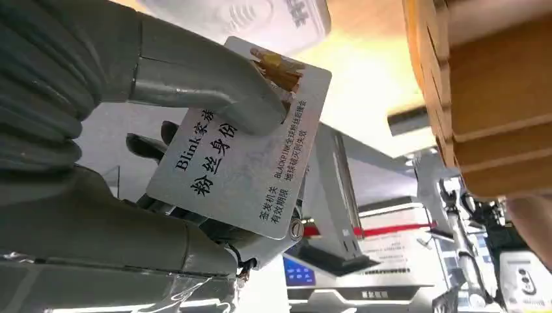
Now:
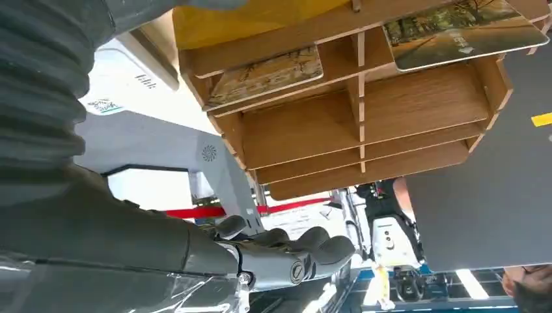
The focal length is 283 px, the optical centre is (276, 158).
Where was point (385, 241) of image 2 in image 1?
[521, 283]
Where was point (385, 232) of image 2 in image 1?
[520, 271]
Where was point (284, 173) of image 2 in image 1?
[511, 150]
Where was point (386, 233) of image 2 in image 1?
[522, 272]
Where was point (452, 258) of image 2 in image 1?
out of view
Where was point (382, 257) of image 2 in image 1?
[517, 304]
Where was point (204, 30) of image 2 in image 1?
out of view
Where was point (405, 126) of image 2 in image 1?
out of view
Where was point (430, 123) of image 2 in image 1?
out of view
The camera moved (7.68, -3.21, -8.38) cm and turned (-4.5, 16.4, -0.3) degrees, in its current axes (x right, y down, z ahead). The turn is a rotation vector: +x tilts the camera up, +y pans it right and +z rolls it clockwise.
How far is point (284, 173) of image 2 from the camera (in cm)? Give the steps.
Same point in image 1: (511, 150)
Lens distortion: small
Without the rotation = (511, 150) rotated by (4.5, -16.4, 0.3) degrees = (399, 131)
Disparity in x = 399 - 284 = 115 px
Pixels from centre = 399 - 276 = 123 px
Depth = (focal length * move right - pixels from centre * move ahead) / disparity = (283 * 7.68 - 123 * (-8.38)) / 115 = (2173.44 - (-1030.74)) / 115 = 3204.18 / 115 = 27.9 cm
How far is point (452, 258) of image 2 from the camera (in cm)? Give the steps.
Same point in image 1: out of view, so can't triangulate
Depth by eye: about 31.5 cm
